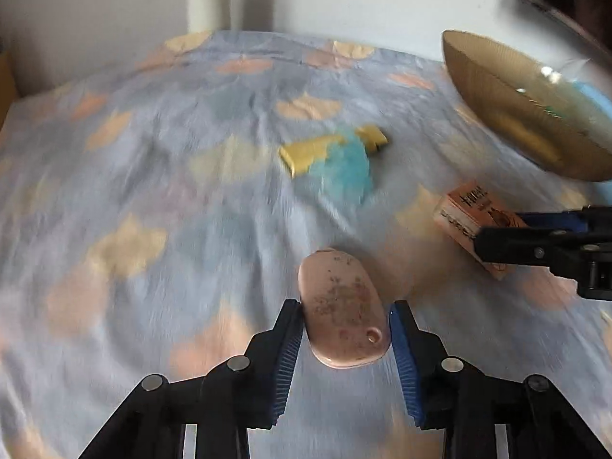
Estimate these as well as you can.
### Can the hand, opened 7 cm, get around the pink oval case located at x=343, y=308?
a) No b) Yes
b)

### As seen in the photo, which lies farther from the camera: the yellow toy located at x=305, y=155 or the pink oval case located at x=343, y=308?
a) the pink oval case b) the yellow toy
b)

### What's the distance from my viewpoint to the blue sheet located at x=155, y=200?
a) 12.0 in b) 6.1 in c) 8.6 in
b)

